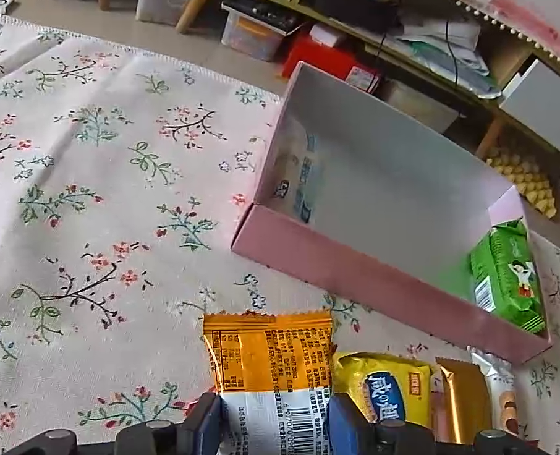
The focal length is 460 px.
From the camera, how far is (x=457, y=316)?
0.282 metres

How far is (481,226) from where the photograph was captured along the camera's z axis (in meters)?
0.416

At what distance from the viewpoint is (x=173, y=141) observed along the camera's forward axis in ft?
1.049

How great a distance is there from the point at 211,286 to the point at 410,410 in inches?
5.07

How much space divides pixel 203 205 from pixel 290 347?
0.534 ft

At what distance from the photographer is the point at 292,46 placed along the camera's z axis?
104.9cm

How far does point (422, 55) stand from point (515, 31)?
0.227 m

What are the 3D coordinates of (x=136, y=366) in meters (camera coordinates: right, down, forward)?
(-0.070, 0.066, 0.208)

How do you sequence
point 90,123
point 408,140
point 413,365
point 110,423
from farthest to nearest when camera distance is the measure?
point 408,140
point 90,123
point 413,365
point 110,423

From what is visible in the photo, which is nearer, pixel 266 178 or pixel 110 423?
pixel 110 423

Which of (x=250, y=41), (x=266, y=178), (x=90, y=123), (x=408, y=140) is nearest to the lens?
(x=266, y=178)

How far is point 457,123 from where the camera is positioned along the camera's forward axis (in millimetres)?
1203

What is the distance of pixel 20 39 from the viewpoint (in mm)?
334

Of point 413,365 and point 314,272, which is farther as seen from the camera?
point 314,272

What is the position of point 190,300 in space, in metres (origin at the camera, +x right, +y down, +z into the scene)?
(-0.049, 0.039, 0.244)

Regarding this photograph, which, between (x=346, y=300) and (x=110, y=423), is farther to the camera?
(x=346, y=300)

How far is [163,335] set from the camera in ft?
0.738

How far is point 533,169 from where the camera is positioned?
49.34 inches

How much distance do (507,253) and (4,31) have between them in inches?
18.40

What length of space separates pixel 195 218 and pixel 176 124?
0.092 meters

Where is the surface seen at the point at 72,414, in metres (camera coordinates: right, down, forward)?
(-0.095, 0.082, 0.181)

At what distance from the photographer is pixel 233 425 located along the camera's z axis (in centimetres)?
13.4

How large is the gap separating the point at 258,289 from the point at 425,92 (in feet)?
3.083
